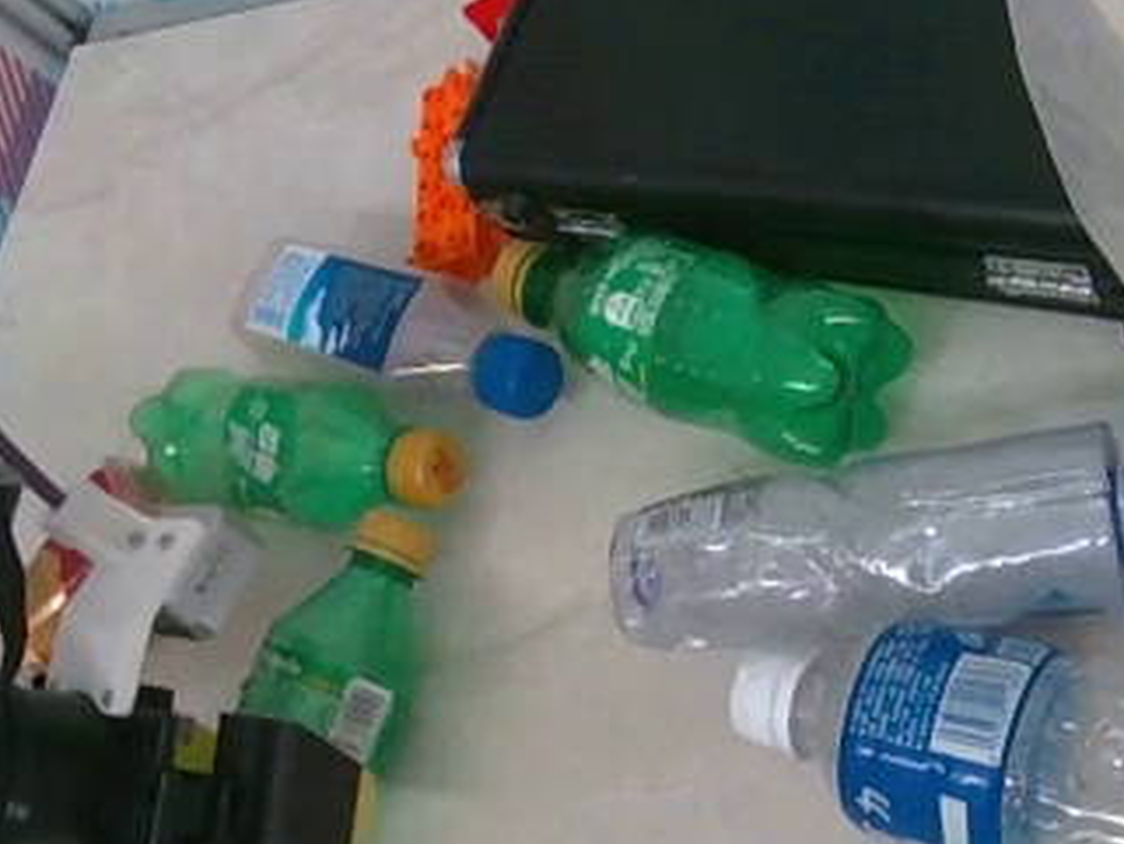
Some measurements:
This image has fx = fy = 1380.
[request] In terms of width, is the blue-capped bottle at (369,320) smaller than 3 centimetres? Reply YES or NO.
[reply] NO
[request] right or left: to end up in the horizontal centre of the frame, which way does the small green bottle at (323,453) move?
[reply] right
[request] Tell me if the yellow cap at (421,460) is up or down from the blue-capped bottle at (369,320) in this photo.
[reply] down
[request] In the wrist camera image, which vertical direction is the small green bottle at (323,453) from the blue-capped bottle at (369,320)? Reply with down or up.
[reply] down
